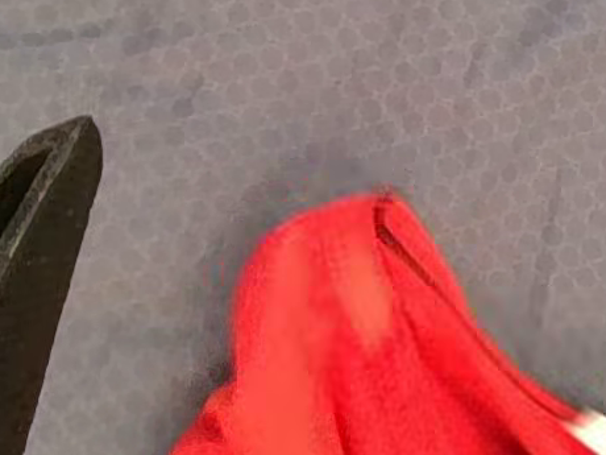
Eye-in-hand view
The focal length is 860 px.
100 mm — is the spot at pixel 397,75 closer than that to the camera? no
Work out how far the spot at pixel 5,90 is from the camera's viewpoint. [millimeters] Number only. 246
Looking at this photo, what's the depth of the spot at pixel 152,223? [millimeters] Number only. 251
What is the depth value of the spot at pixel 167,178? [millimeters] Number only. 252
